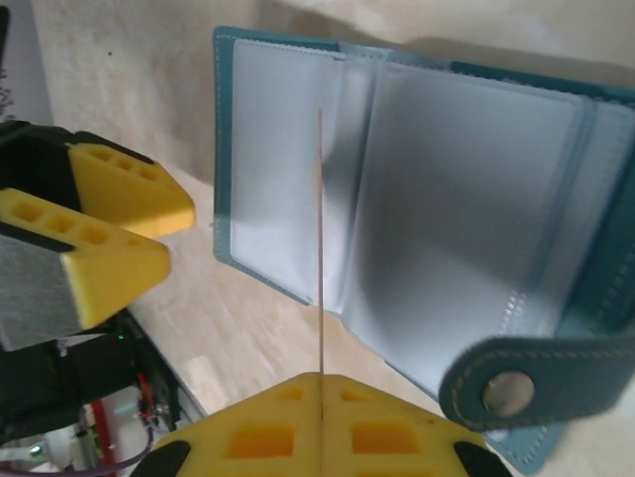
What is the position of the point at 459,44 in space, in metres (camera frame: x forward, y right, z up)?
(0.111, 0.038, 0.052)

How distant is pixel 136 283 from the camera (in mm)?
166

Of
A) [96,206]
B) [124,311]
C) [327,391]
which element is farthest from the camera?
[124,311]

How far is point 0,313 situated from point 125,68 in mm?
218

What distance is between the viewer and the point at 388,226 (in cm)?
13.2

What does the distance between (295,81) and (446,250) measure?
3.04 inches

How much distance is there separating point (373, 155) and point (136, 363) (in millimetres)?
404

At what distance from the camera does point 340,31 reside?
0.142m

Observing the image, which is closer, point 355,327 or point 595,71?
point 595,71

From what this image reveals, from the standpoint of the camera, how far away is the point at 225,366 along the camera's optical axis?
291 millimetres

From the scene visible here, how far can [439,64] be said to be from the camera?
4.40 inches

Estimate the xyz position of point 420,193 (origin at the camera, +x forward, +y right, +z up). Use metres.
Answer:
(0.120, 0.030, 0.013)

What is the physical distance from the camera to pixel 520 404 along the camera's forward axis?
7.8 cm

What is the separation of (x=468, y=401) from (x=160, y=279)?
136mm

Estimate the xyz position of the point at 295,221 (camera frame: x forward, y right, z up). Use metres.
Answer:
(0.165, -0.009, 0.006)

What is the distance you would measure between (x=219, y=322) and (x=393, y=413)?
223 millimetres

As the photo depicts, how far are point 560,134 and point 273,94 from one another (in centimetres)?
9.8

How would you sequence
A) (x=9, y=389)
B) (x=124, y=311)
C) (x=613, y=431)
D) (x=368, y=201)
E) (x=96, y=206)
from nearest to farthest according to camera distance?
(x=613, y=431), (x=368, y=201), (x=96, y=206), (x=9, y=389), (x=124, y=311)

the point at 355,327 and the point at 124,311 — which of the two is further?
the point at 124,311

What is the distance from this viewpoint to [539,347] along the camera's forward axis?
0.073 meters

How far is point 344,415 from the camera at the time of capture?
0.234ft

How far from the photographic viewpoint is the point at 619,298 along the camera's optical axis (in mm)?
89

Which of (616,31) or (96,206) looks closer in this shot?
(616,31)
